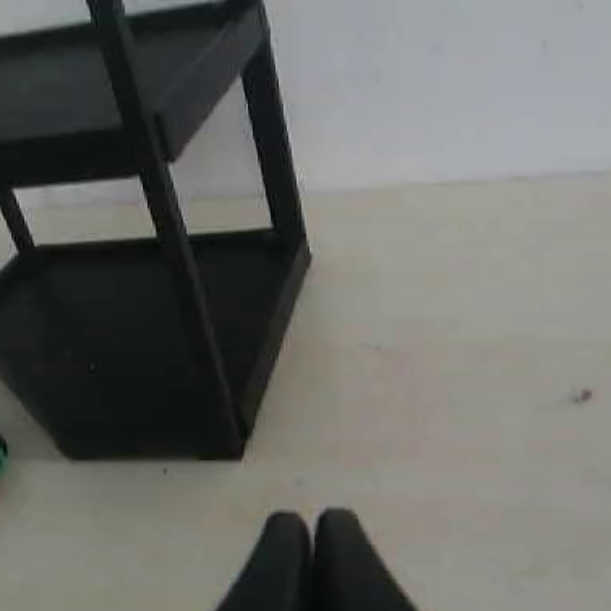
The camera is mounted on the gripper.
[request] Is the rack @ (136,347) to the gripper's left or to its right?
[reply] left
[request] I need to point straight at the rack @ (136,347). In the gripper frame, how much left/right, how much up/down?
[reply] left by 4.3 inches, down by 4.0 inches
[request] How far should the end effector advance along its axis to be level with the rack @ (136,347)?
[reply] about 15.0 inches
